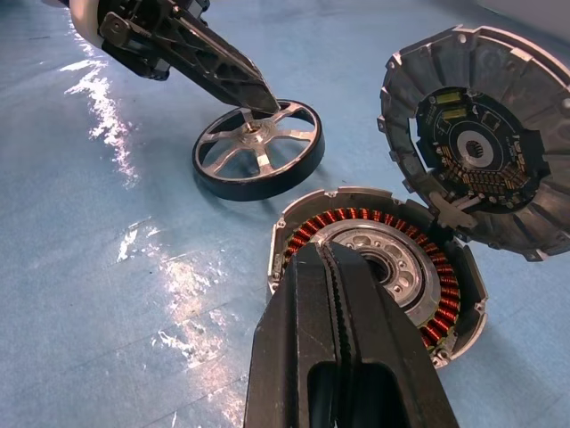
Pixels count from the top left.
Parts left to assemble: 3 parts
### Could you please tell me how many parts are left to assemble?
3 parts

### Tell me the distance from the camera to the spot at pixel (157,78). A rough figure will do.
22 cm

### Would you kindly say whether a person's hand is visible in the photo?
No

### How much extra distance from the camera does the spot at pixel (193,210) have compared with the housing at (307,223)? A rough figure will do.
4 cm

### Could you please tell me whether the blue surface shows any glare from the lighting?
Yes, bright glare on the left

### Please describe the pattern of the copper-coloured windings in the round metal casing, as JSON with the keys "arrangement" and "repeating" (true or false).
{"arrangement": "ring", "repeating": true}

